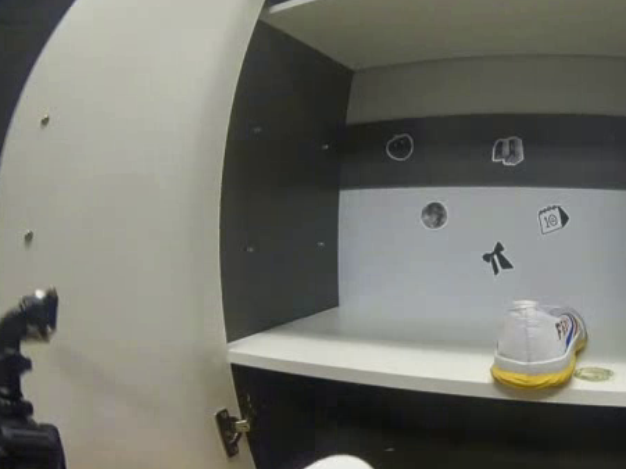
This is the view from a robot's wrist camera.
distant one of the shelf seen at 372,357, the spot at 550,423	spot at 550,423
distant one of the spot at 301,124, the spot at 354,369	spot at 301,124
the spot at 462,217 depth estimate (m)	0.591
